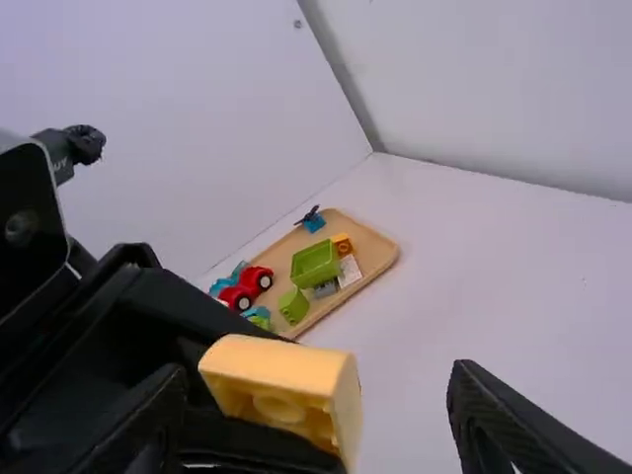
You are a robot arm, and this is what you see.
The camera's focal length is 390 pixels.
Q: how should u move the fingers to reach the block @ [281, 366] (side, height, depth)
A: Left 0.008 meters / up 0.010 meters / back 0.005 meters
